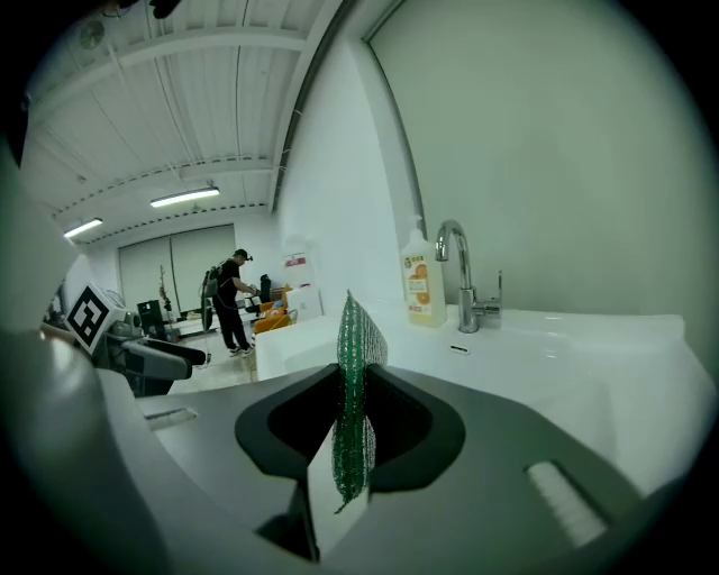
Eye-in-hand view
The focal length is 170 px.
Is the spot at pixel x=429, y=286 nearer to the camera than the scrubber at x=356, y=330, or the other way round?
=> The scrubber at x=356, y=330.
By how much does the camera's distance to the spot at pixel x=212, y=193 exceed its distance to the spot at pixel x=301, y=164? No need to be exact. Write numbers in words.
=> Fifty-three centimetres.
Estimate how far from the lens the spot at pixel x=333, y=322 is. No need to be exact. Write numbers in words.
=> Sixty-seven centimetres.
